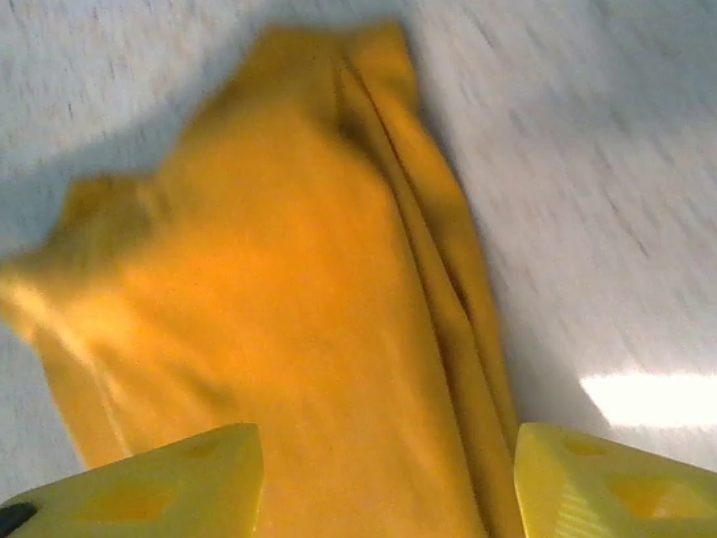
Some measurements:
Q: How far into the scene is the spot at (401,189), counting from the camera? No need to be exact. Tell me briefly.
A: Depth: 13 cm.
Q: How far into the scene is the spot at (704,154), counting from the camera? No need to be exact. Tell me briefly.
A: Depth: 11 cm.
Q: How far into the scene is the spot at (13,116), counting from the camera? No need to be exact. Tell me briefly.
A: Depth: 22 cm.
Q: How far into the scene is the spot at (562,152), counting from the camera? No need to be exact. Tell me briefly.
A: Depth: 12 cm.
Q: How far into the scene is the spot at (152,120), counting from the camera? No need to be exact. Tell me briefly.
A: Depth: 18 cm.
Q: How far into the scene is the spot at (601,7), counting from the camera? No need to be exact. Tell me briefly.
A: Depth: 11 cm.
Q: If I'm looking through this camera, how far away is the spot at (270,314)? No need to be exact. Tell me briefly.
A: Looks like 15 cm.
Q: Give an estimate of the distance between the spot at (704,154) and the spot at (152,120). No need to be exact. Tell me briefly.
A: Somewhere around 17 cm.
